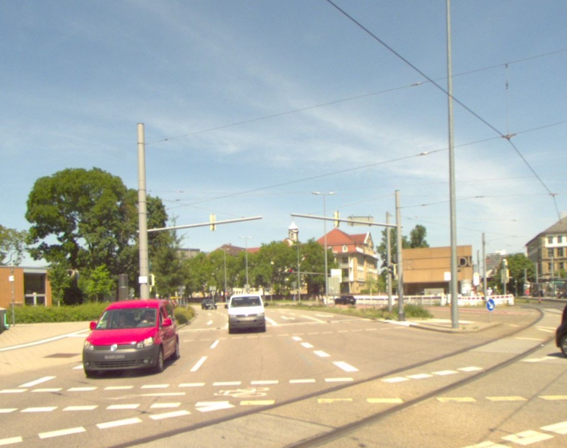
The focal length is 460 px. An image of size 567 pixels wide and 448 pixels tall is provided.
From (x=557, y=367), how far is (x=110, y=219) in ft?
208

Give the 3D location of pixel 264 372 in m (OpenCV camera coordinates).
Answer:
(-0.46, 3.31, 9.99)

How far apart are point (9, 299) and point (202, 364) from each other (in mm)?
36783

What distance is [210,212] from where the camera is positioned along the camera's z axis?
24434 millimetres

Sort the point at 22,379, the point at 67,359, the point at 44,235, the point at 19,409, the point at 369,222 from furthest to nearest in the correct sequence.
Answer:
1. the point at 44,235
2. the point at 369,222
3. the point at 67,359
4. the point at 22,379
5. the point at 19,409

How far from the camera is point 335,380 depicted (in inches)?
337

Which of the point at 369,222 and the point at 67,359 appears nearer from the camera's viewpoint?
the point at 67,359

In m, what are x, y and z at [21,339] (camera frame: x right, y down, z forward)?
(-12.53, 5.41, 20.58)

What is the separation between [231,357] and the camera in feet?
45.7

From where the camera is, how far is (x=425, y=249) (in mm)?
65587

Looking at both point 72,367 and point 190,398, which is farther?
point 72,367

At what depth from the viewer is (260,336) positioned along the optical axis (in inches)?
794

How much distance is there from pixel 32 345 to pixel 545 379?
18.2 metres

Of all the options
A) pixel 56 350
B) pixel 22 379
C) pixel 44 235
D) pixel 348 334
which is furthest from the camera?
pixel 44 235

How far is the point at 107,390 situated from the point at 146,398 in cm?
152

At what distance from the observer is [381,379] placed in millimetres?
8560

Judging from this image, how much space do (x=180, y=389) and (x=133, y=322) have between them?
4631 millimetres

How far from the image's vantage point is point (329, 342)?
1640 cm

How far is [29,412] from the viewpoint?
23.2 feet

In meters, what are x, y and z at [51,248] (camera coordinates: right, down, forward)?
(-33.31, 3.47, 64.06)

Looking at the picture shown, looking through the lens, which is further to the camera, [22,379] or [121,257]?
[121,257]

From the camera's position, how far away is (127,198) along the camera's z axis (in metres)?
68.2

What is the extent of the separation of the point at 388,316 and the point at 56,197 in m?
50.6
